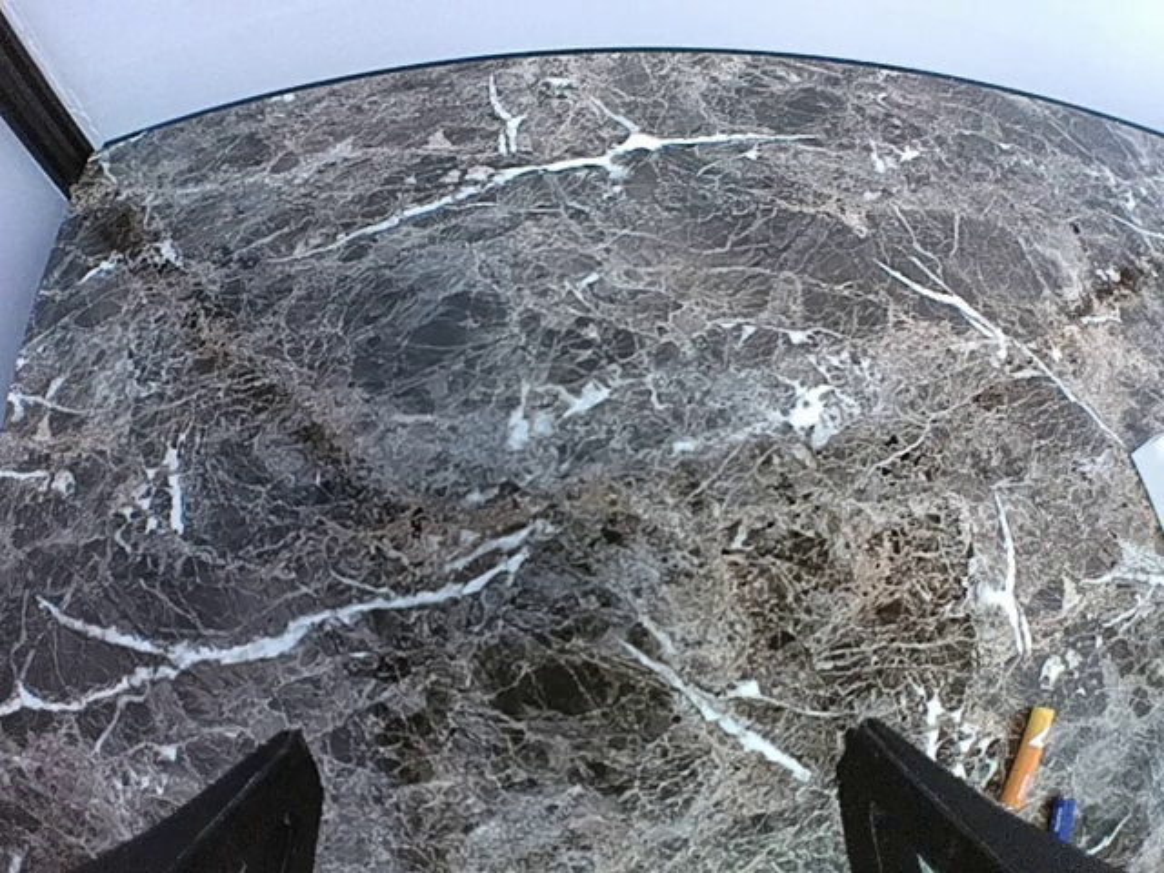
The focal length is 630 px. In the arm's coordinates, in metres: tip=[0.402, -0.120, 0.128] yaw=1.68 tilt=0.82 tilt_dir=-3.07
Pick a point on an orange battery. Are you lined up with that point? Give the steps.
Orange battery: pixel (1021, 781)
Going straight down, the gripper lands at: (567, 729)
Error right in the picture ≈ 0.179 m
Error up in the picture ≈ -0.045 m
Picture right, in the arm's axes = (cos(yaw), sin(yaw)) = (cos(1.68), sin(1.68)) = (-0.109, 0.994)
Picture up, in the arm's axes = (-sin(yaw), cos(yaw)) = (-0.994, -0.109)
Move = error right × picture right + error up × picture up = 0.179 × (-0.109, 0.994) + (-0.045) × (-0.994, -0.109) = (0.025, 0.183) m
Goal = tip + move = (0.402, -0.120) + (0.025, 0.183) = (0.427, 0.063) m
Length of the move = √(0.025² + 0.183²) = 0.185 m
Lined up (within 0.02 m)? 0.185 ≥ 0.02, so no
